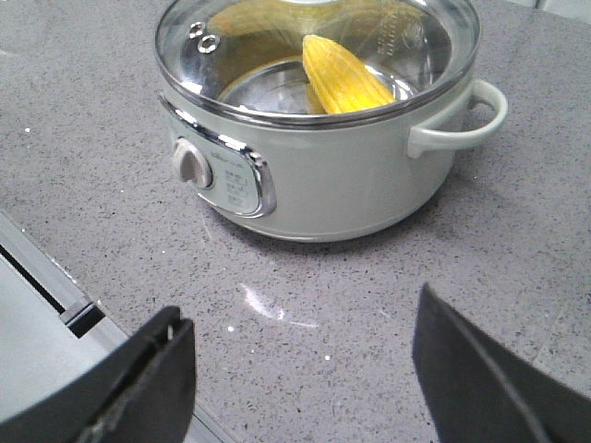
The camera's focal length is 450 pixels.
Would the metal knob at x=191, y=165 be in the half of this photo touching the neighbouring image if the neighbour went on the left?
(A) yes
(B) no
(A)
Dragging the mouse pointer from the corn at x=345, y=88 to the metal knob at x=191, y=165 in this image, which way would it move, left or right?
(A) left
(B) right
(A)
